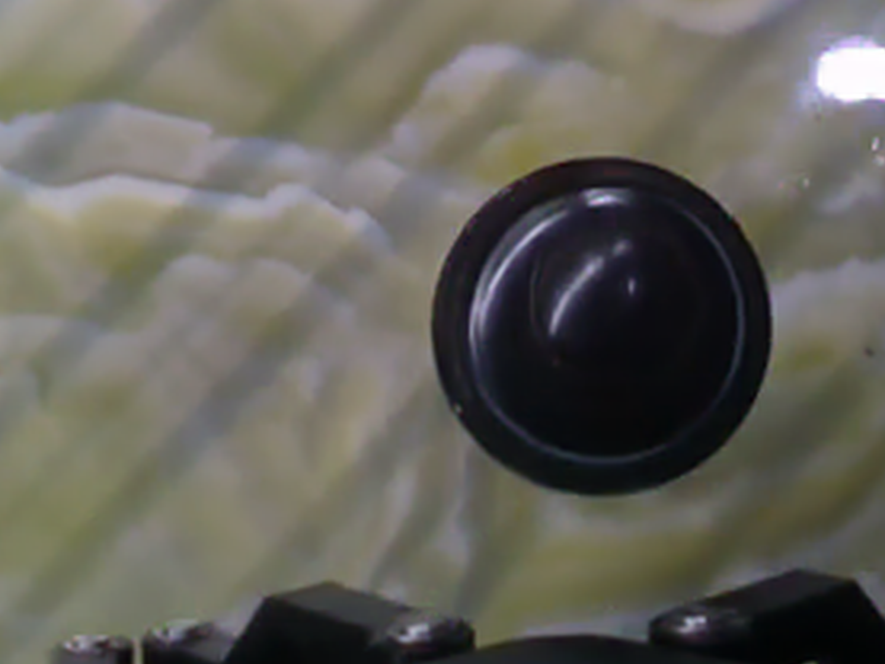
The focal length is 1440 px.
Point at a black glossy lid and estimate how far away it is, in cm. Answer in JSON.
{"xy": [602, 295], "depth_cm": 23.8}
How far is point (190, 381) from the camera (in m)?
0.374
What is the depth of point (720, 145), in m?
0.390
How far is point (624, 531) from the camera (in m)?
0.374
